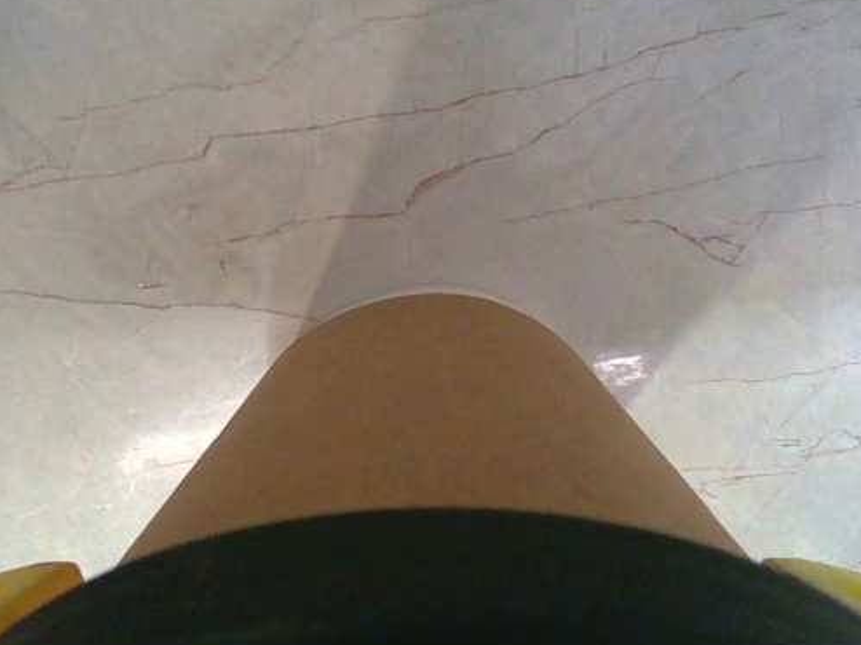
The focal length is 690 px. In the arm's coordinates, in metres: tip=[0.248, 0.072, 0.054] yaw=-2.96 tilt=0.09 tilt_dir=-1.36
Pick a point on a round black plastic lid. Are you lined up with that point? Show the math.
Round black plastic lid: at (433, 633)
Where the gripper would land: (416, 433)
Error right in the image ≈ 0.001 m
Error up in the image ≈ 0.032 m, after correcting for the viewing angle (in raw pixels, the point is below the landing spot)
Image right, in the arm's axes = (cos(yaw), sin(yaw)) = (cos(-2.96), sin(-2.96)) = (-0.984, -0.181)
Image up, in the arm's axes = (-sin(yaw), cos(yaw)) = (0.181, -0.984)
Move = error right × image right + error up × image up = 0.001 × (-0.984, -0.181) + 0.032 × (0.181, -0.984) = (0.005, -0.032) m
New position = tip + move = (0.248, 0.072) + (0.005, -0.032) = (0.253, 0.040) m
Length of the move = √(0.005² + (-0.032)²) = 0.032 m
Lined up (within 0.02 m)? 0.032 ≥ 0.02, so no
